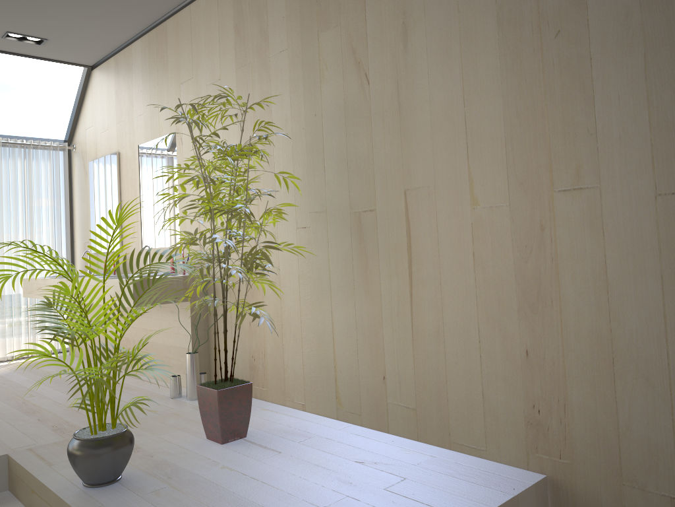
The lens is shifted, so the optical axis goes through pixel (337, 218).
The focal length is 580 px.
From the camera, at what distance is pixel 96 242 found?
91.4 inches

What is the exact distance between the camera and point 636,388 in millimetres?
2004

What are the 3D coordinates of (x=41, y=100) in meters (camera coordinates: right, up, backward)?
(-7.55, 3.02, -14.90)

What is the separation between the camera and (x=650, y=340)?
197 cm

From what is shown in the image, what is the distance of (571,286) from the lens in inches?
85.5

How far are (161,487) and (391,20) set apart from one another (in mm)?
2291

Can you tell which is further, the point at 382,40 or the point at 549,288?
the point at 382,40

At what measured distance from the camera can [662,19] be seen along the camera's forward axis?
6.37 ft

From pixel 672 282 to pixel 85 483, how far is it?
91.4 inches

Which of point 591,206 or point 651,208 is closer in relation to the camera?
point 651,208

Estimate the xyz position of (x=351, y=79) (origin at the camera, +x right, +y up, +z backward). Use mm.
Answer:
(70, 717, -3017)

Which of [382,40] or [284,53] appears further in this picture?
[284,53]

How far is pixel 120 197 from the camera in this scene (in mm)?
5119

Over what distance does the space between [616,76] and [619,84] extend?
4 centimetres

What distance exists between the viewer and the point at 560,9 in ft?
7.21

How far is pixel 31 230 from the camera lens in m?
5.62

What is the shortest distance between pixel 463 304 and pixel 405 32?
1288mm

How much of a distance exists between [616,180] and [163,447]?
231cm

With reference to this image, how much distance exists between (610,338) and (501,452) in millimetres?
688

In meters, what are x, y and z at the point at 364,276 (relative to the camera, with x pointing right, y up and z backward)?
(0.14, -0.29, -2.95)

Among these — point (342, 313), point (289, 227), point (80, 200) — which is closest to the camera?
point (342, 313)

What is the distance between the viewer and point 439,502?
2.05 meters

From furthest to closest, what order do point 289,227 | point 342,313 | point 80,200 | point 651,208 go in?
point 80,200 → point 289,227 → point 342,313 → point 651,208
